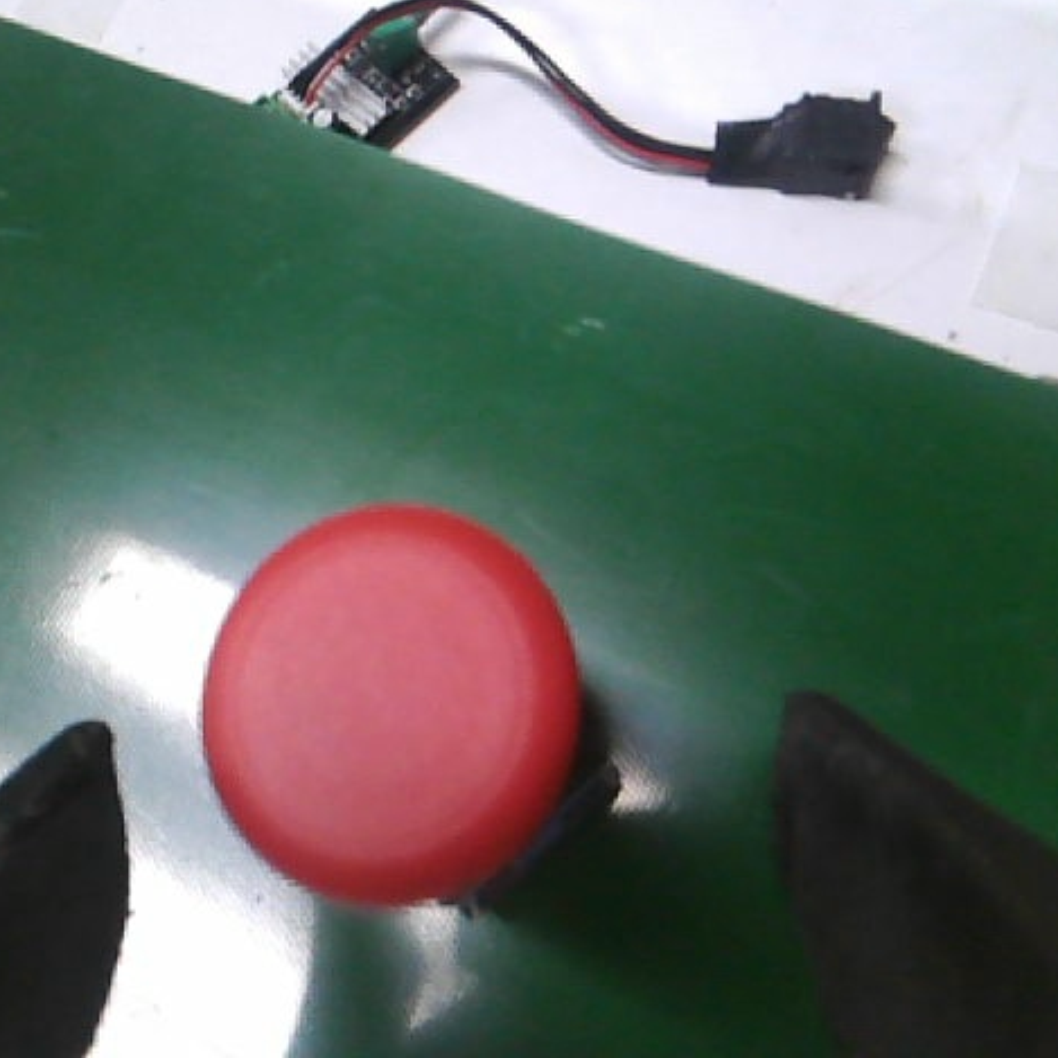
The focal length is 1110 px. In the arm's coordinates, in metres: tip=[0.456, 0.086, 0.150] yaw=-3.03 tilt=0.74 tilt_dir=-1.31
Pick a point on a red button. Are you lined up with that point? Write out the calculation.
Red button: pixel (389, 707)
Going straight down, the gripper lands at: (463, 795)
Gap right in the picture ≈ -0.005 m
Gap up in the picture ≈ 0.007 m
Picture right, in the arm's axes = (cos(yaw), sin(yaw)) = (cos(-3.03), sin(-3.03)) = (-0.994, -0.111)
Picture up, in the arm's axes = (-sin(yaw), cos(yaw)) = (0.111, -0.994)
Move = gap right × picture right + gap up × picture up = -0.005 × (-0.994, -0.111) + 0.007 × (0.111, -0.994) = (0.006, -0.006) m
Goal = tip + move = (0.456, 0.086) + (0.006, -0.006) = (0.462, 0.080) m
Length of the move = √(0.006² + (-0.006)²) = 0.008 m
Lined up (within 0.02 m)? 0.008 < 0.02, so yes
